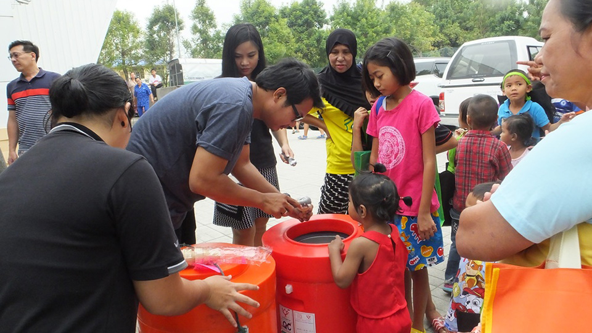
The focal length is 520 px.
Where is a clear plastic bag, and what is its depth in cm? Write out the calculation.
Location: (225, 254)
Edge pixels: (183, 254), (271, 253)
Size in the image = √((271 − 183)² + (254 − 253)²) = 88 px
Actual size ≈ 30.8 cm
Depth = focal length × actual size / size in the image = 520 × 30.8 / 88 = 182.0 cm
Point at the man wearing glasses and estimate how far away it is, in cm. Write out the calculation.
Location: (223, 139)
Edge pixels: (158, 177), (316, 78)
Size in the image = √((316 − 158)² + (177 − 78)²) = 186 px
Actual size ≈ 68.8 cm
Depth = focal length × actual size / size in the image = 520 × 68.8 / 186 = 192.3 cm
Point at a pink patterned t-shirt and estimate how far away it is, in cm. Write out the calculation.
Location: (404, 144)
Edge pixels: (403, 98), (412, 216)
Size in the image = √((412 − 403)² + (216 − 98)²) = 118 px
Actual size ≈ 51.1 cm
Depth = focal length × actual size / size in the image = 520 × 51.1 / 118 = 225.2 cm
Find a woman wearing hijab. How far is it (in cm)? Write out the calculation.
Location: (338, 118)
Edge pixels: (334, 212), (343, 29)
Size in the image = √((343 − 334)² + (212 − 29)²) = 183 px
Actual size ≈ 97.7 cm
Depth = focal length × actual size / size in the image = 520 × 97.7 / 183 = 277.6 cm
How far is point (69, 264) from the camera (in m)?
1.316
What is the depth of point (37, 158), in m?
1.353
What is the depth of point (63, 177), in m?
1.309
